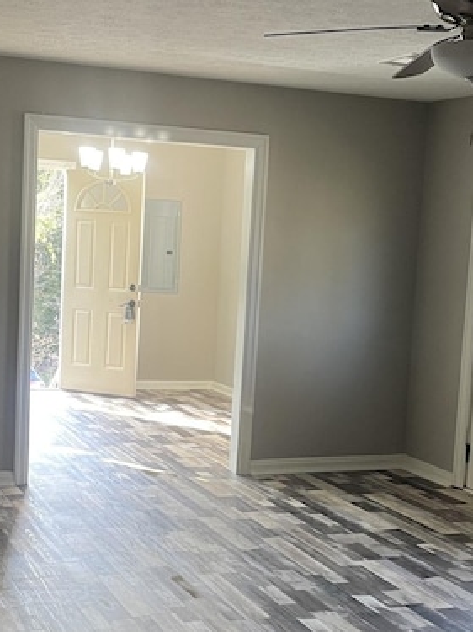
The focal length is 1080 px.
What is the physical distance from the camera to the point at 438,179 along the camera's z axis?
723cm

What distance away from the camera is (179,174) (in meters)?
10.6

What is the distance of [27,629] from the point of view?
13.3 feet

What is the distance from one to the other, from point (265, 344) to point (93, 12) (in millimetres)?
2788

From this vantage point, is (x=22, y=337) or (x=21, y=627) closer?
(x=21, y=627)

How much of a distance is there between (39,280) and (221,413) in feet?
10.5

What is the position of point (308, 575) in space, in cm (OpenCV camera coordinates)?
(34, 120, 495)

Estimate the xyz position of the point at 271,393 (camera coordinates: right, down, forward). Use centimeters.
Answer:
(23, 51, 709)

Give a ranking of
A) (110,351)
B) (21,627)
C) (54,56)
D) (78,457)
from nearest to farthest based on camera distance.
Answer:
(21,627)
(54,56)
(78,457)
(110,351)

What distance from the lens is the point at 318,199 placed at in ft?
23.4

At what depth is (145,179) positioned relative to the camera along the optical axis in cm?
1024

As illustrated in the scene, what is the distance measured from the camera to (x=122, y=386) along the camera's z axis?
32.9ft

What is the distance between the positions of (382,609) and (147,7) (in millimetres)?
2756

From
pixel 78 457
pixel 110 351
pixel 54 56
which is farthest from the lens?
pixel 110 351

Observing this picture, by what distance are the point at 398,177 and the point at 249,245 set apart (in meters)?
1.18

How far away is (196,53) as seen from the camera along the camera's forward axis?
585 cm

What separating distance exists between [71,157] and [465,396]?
467 centimetres

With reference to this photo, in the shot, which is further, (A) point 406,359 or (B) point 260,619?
(A) point 406,359

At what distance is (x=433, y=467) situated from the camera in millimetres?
7208

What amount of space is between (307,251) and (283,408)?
1.04 meters

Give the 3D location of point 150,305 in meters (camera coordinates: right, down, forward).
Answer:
(-0.83, -0.09, 10.55)

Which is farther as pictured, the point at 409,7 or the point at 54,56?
the point at 54,56

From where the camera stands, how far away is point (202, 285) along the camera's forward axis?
10717mm
